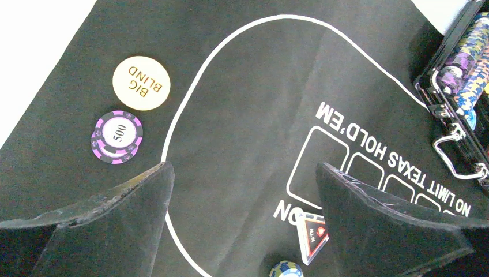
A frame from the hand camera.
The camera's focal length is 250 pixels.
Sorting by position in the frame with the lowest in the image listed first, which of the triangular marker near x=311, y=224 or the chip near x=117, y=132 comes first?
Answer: the triangular marker
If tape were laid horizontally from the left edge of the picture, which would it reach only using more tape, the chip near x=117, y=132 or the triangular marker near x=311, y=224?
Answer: the triangular marker
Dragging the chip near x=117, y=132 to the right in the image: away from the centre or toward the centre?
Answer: toward the centre
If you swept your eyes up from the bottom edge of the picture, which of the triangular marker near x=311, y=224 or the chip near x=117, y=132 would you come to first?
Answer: the triangular marker
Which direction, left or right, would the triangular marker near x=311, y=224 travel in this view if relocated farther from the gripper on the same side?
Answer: right
